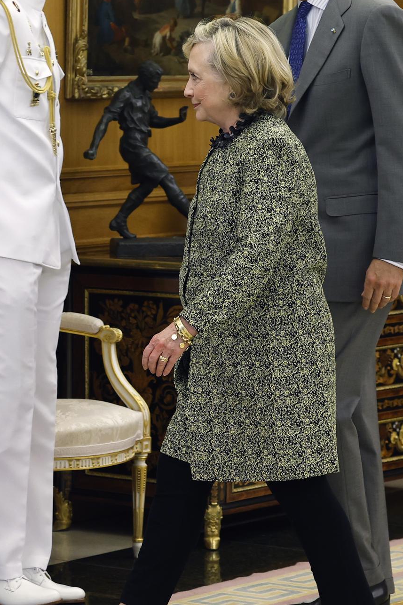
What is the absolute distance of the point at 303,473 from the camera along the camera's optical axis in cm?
646

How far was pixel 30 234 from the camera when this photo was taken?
316 inches

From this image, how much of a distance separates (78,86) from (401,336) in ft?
5.36

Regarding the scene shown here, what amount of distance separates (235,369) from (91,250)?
15.1 ft

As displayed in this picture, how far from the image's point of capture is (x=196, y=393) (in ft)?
21.7

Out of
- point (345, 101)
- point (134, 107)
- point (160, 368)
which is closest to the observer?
point (160, 368)

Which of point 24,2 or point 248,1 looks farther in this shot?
point 248,1

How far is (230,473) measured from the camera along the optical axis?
652 cm

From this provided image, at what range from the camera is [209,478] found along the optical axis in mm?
6524

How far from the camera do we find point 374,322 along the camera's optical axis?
7599mm

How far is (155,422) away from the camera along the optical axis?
33.6ft

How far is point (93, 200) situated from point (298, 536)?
15.8 ft

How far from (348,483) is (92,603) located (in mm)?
1176

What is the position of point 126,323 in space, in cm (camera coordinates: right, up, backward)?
(-28, -8, -1034)

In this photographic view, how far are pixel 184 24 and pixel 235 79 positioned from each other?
5.31 metres

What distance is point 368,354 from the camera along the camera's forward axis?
759cm

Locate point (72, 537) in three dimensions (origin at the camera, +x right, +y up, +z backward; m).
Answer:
(-0.48, -0.86, -10.22)

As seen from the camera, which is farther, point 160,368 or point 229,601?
point 229,601

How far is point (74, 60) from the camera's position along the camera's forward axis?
10839 millimetres

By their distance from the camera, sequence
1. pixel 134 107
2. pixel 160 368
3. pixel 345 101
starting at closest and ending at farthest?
pixel 160 368 → pixel 345 101 → pixel 134 107

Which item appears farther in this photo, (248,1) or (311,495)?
(248,1)

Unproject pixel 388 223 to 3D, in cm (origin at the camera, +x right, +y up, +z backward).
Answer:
(49, 21, -724)

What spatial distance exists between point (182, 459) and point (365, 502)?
1.14m
